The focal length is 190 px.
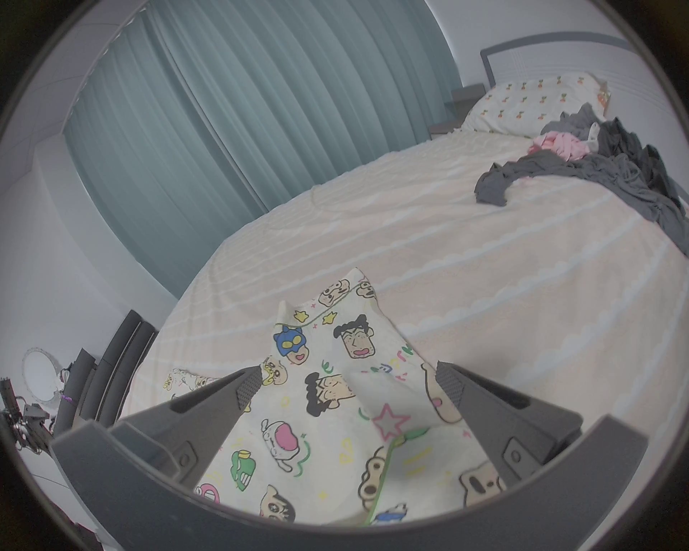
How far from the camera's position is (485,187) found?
0.851ft

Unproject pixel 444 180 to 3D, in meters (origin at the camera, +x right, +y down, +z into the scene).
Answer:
(0.226, -0.213, 0.358)

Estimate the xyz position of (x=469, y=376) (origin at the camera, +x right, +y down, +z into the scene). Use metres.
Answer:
(0.054, 0.043, 0.064)

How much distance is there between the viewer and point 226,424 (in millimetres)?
54

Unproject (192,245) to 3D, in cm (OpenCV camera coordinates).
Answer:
(-138.6, -28.0, 138.9)

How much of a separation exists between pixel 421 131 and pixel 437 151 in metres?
0.748

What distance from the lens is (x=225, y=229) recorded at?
4.396 feet

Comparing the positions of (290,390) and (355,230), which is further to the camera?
(355,230)

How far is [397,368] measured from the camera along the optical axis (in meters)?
0.146

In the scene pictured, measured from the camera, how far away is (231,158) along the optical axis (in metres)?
1.021

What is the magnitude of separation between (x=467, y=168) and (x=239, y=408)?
578 millimetres

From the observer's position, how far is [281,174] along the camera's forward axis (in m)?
1.146

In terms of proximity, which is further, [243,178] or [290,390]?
[243,178]

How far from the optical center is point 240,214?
1.280 meters

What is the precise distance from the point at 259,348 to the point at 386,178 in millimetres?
589

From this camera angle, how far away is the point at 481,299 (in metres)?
0.165

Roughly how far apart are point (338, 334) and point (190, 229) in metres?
1.779

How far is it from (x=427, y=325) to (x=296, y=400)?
15.5 centimetres

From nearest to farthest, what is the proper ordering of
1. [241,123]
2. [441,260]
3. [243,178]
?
[441,260]
[241,123]
[243,178]

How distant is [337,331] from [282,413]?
0.111 m

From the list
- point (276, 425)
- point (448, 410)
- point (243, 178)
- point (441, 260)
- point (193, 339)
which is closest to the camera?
point (448, 410)

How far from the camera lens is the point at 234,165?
1.056 m

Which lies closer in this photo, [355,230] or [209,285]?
[355,230]
